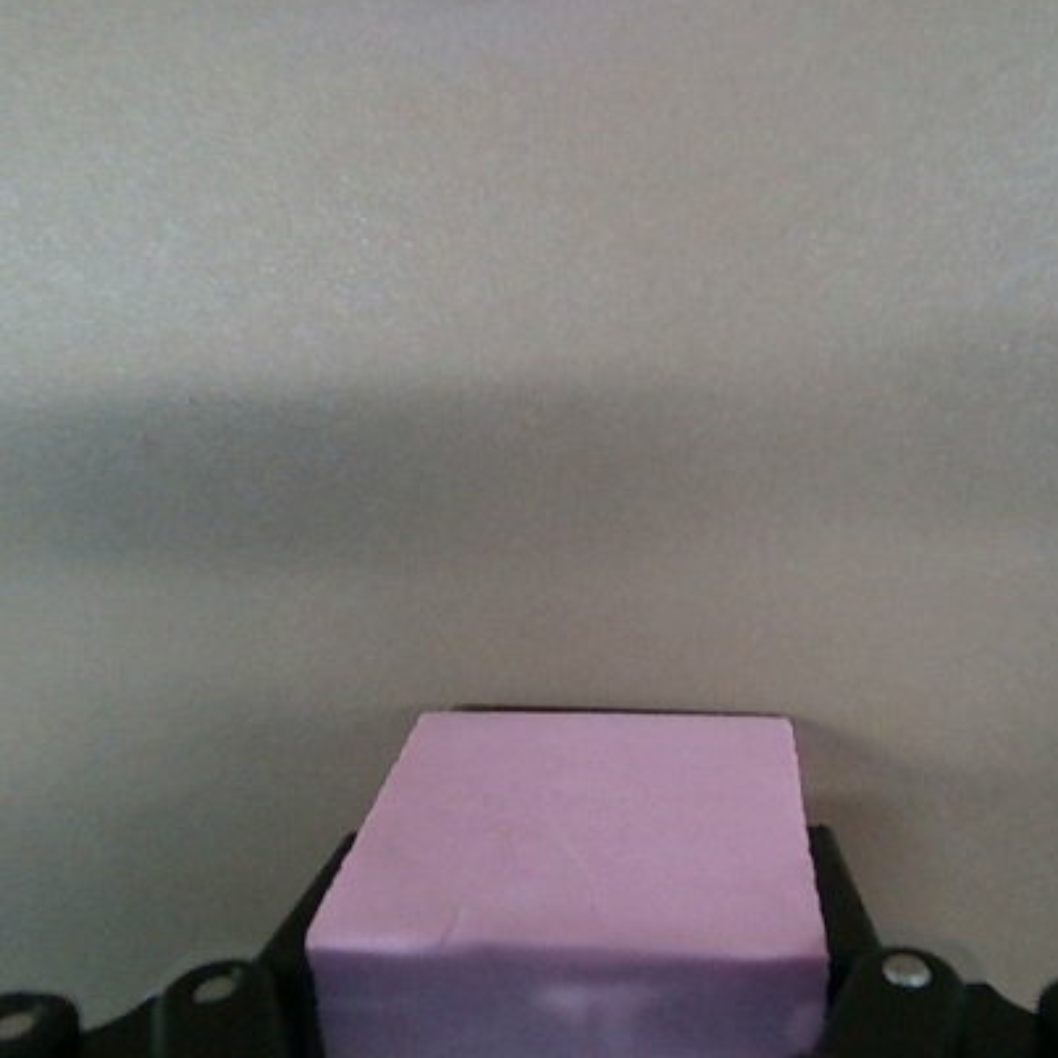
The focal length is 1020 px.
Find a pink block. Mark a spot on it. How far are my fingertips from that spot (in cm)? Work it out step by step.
Where the fingertips would meet: at (590, 864), depth ≈ 16.4 cm
Pink block: at (565, 930), depth ≈ 11.1 cm
Forward = object depth − fingertip depth = 11.1 − 16.4 = -5.3 cm
Right of the fingertips ≈ 0.1 cm
Down from the fingertips ≈ -1.2 cm
Total distance = √(forward² + right² + down²) = √((-5.3)² + 0.1² + (-1.2)²) = 5.4 cm
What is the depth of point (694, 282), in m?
0.160
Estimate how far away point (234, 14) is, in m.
0.161
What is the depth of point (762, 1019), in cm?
11.1
